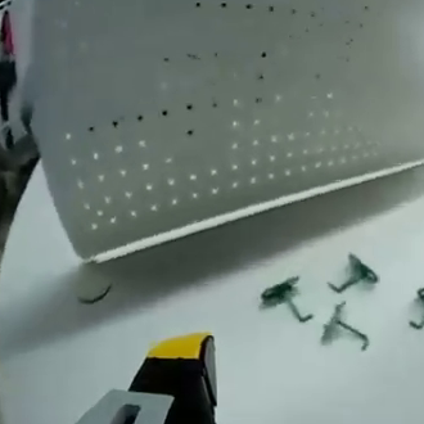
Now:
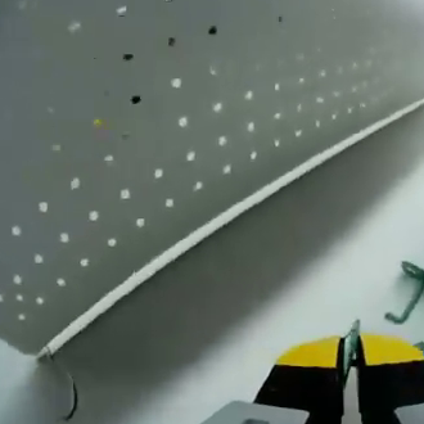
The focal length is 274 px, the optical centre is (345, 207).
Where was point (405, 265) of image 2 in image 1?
[350, 256]
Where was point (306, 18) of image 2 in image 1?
[314, 94]
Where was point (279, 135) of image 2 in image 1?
[290, 165]
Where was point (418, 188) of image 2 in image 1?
[383, 219]
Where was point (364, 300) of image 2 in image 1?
[318, 272]
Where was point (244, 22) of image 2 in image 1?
[276, 94]
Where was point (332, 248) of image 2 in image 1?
[308, 240]
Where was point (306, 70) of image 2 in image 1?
[312, 126]
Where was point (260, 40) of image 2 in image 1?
[284, 105]
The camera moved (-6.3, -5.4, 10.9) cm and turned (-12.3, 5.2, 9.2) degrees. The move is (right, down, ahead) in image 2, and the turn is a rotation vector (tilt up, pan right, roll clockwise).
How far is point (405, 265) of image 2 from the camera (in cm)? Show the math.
Match in image 1: (350, 256)
Lens distortion: small
With the camera's turn undone = (350, 256) rotated by (12.3, -5.2, -9.2) degrees = (328, 197)
Disparity in x = 328 − 405 = -77 px
Pixels from centre = 328 − 345 = -17 px
Depth = (focal length × move right − pixels from centre × move ahead) / disparity = (274 × (-6.3) − (-17) × 10.9) / (-77) = (-1726.2 − (-185.3)) / (-77) = -1540.9 / (-77) = 20.0 cm
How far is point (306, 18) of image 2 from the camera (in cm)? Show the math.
Match in image 1: (314, 94)
Lens distortion: too large to triangulate
Depth ≈ 16.4 cm
